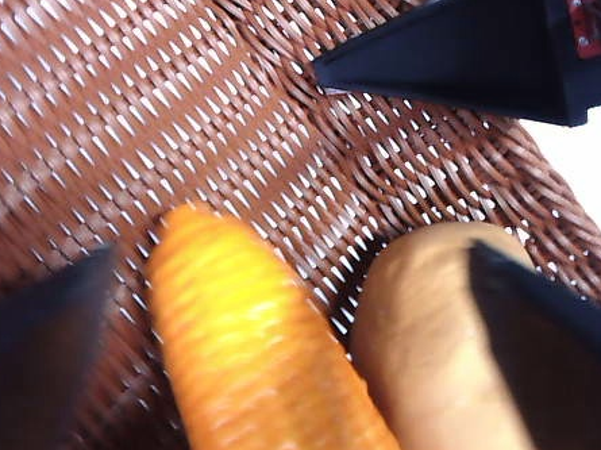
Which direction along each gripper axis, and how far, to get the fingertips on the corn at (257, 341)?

left: 10 mm, down: 44 mm, forward: 28 mm

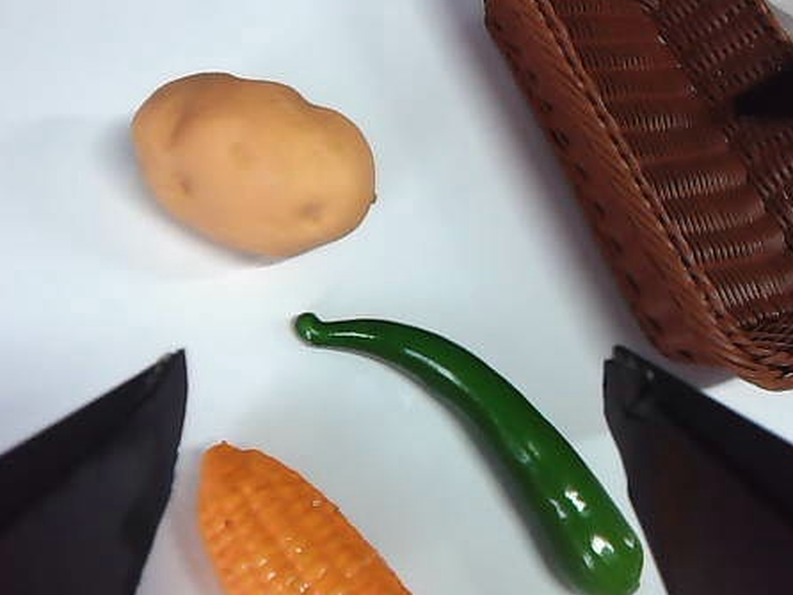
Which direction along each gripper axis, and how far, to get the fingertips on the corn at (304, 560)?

left: 26 mm, down: 101 mm, forward: 66 mm

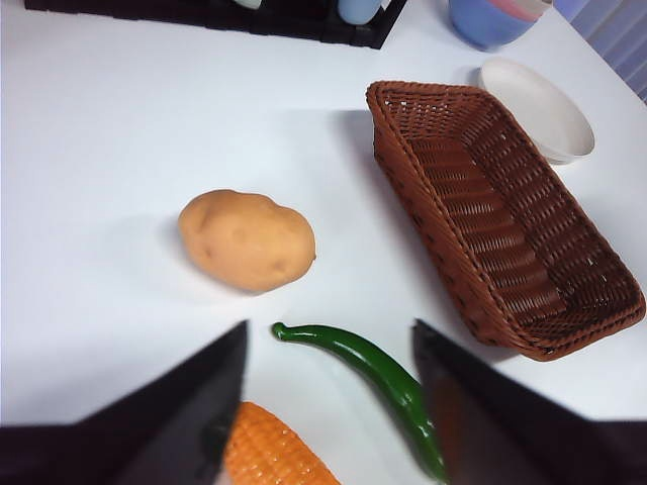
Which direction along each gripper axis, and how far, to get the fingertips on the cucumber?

right: 30 mm, down: 120 mm, forward: 150 mm

